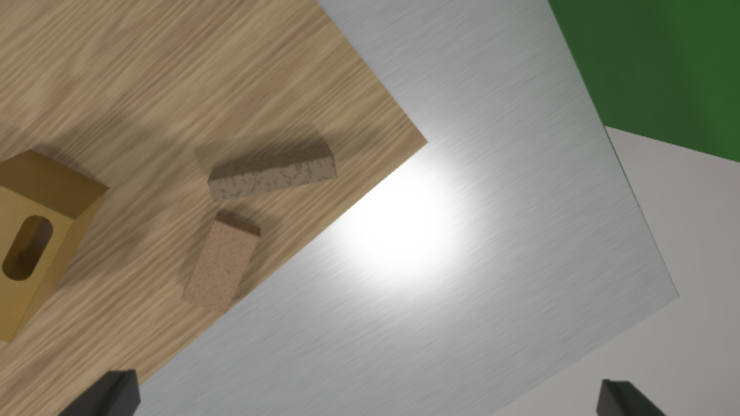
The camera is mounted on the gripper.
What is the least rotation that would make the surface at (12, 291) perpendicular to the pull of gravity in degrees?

roughly 0°

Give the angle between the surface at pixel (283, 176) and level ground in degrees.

roughly 0°

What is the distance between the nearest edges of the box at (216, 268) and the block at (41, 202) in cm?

roughly 6 cm

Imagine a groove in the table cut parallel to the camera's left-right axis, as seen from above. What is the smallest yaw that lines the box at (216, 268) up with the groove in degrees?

roughly 64°

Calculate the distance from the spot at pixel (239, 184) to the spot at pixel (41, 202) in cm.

roughly 10 cm

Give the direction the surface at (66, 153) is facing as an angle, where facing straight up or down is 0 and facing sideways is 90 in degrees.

roughly 0°

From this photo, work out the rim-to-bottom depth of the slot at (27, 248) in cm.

roughly 2 cm

